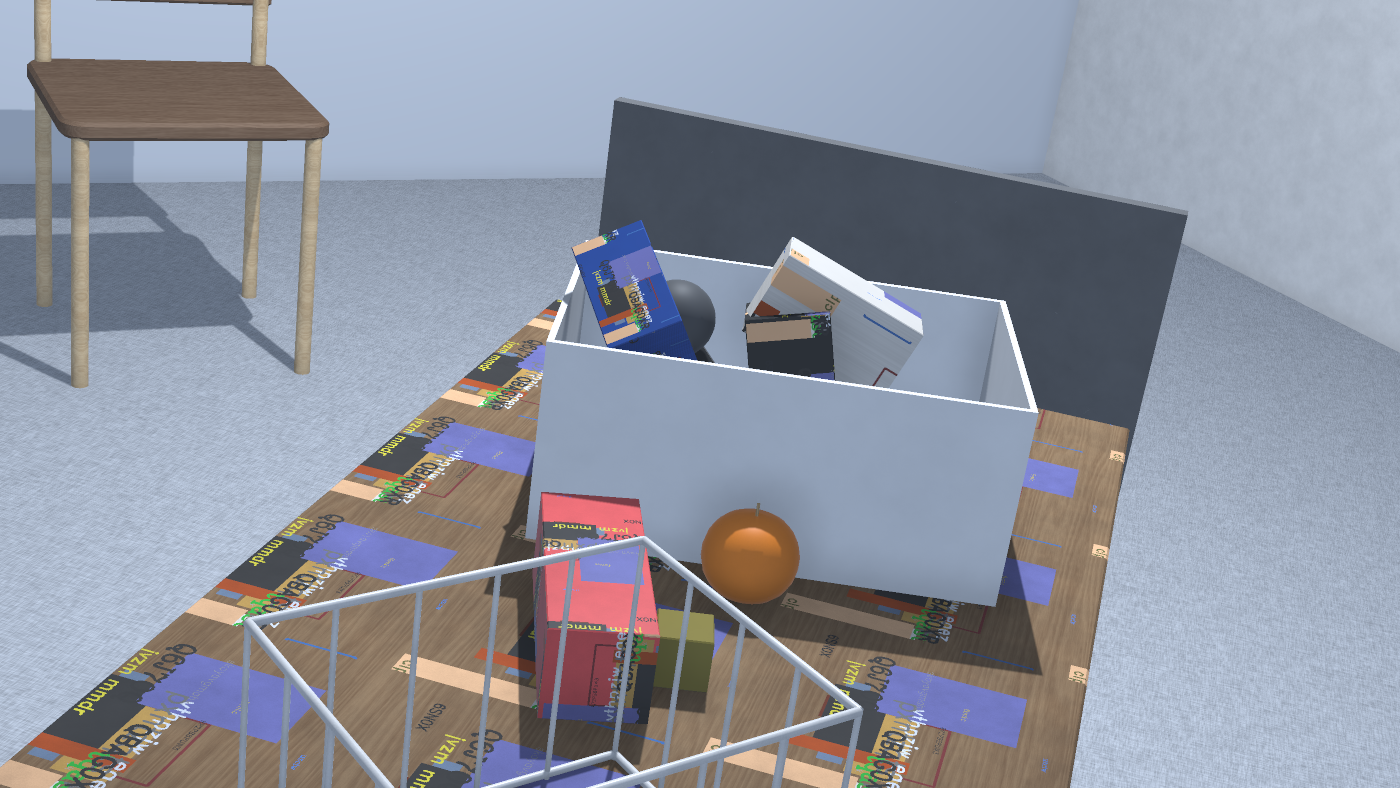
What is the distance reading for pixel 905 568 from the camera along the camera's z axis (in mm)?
1441

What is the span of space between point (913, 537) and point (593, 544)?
275 mm

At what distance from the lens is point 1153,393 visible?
371.1 centimetres

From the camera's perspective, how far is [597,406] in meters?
1.404

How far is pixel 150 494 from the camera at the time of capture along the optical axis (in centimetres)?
273.6

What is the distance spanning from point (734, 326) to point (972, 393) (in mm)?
226

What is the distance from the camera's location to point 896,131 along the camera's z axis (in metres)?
4.981

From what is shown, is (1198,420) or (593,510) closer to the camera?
(593,510)

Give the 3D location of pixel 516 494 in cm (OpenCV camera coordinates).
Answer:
(-15.4, 8.4, 152.0)

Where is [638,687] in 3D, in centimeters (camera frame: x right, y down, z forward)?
(-4.1, 19.6, 121.4)

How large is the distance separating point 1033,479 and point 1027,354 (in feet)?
1.156

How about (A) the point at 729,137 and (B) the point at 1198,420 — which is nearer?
(A) the point at 729,137

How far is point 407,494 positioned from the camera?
1494 mm

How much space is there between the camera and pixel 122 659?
2317mm

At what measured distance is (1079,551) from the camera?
156.3 centimetres

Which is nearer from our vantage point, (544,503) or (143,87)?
(544,503)

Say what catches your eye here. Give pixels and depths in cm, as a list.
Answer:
- cube (693,651): 126.0 cm

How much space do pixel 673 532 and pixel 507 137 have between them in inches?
123.69
